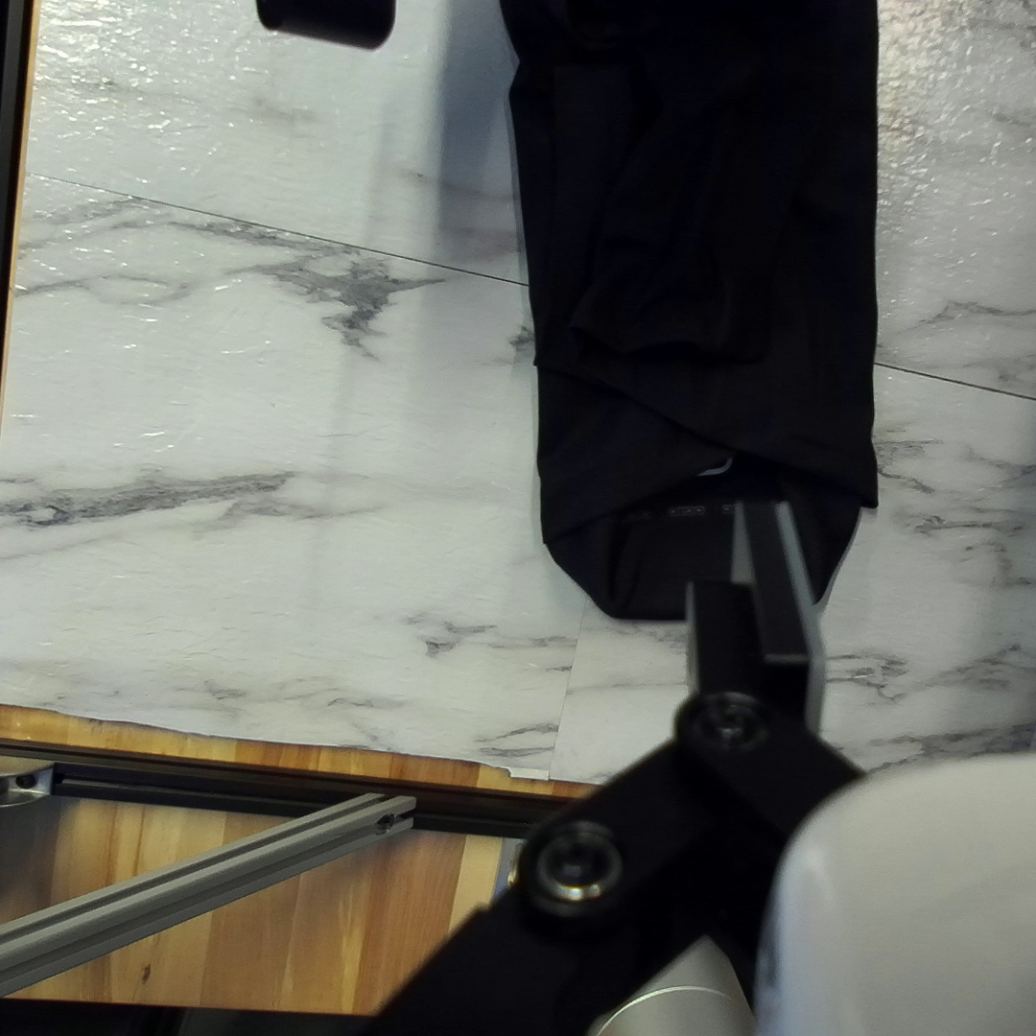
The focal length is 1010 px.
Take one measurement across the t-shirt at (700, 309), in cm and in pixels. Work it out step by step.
True span ~ 18.8 cm
Endpoints: (531, 309), (876, 309)
Span in pixels = 876 - 531 = 345 px
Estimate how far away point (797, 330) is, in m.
0.539
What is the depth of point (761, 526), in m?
0.136
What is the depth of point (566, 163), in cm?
50.4
